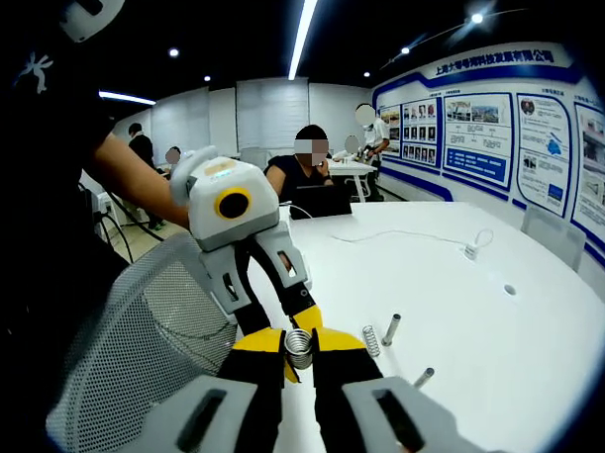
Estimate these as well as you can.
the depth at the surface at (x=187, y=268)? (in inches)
11.2
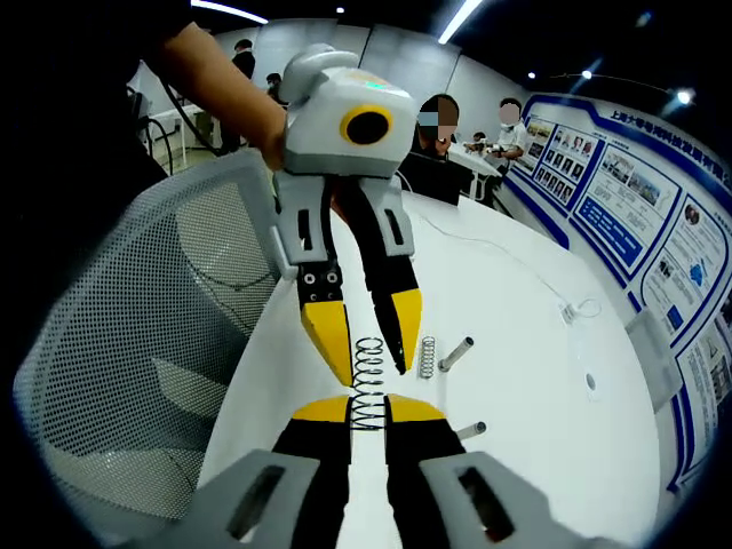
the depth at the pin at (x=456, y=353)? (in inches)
9.5
